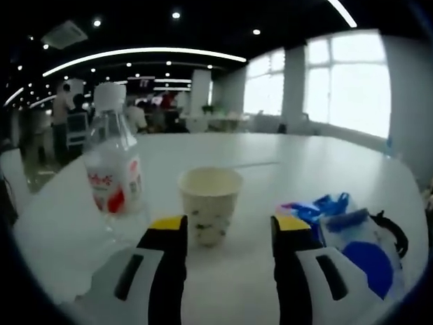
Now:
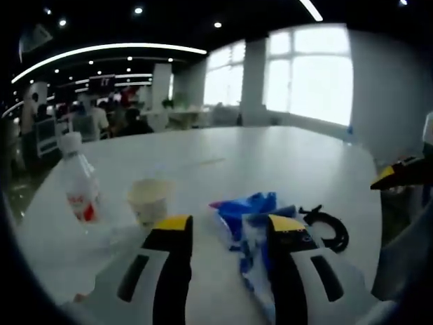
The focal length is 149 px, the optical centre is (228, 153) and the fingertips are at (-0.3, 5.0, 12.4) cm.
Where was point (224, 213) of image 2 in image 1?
[301, 215]
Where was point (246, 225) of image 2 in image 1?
[324, 229]
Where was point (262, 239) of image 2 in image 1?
[342, 243]
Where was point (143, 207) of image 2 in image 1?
[208, 202]
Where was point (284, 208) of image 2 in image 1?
[354, 212]
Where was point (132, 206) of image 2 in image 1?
[185, 200]
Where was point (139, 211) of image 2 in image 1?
[198, 208]
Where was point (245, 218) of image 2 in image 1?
[323, 222]
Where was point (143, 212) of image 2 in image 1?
[207, 208]
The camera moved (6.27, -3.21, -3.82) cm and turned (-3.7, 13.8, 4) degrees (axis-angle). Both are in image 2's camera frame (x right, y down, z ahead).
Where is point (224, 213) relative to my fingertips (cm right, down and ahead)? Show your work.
In image 1: (301, 215)
Lens distortion: too large to triangulate
Depth by eye ≈ 23.1 cm
Right of the camera ≈ -0.7 cm
Down from the camera ≈ 9.7 cm
Offset = (right, down, depth) - fingertips = (-0.7, 9.7, 23.1) - (-0.3, 5.0, 12.4) = (-0.4, 4.7, 10.7) cm
Is that point where the fingertips would close? no
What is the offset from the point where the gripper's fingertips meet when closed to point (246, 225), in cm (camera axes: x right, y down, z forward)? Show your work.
In image 1: (324, 229)
Lens distortion: too large to triangulate
Depth by eye ≈ 21.5 cm
Right of the camera ≈ 2.9 cm
Down from the camera ≈ 11.3 cm
Offset = (right, down, depth) - fingertips = (2.9, 11.3, 21.5) - (-0.3, 5.0, 12.4) = (3.2, 6.3, 9.1) cm
Is that point where the fingertips would close? no
